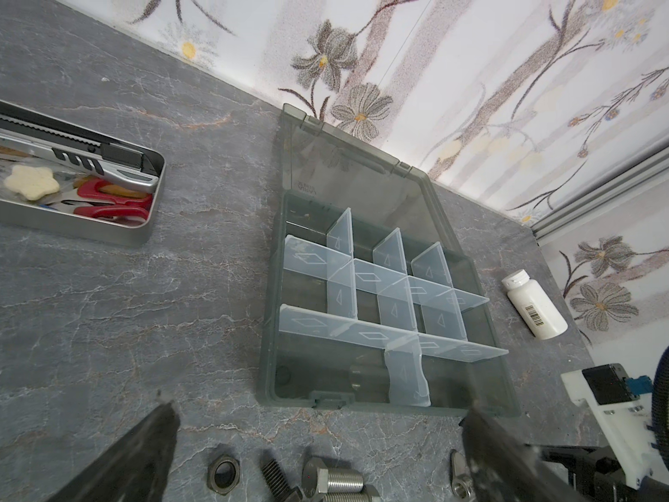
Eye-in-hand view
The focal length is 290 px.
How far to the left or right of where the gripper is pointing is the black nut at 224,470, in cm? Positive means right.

-6.6

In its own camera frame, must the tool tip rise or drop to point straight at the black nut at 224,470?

down

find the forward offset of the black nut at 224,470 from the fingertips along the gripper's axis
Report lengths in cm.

5.7

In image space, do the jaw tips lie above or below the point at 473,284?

below

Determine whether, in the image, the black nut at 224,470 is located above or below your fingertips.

below

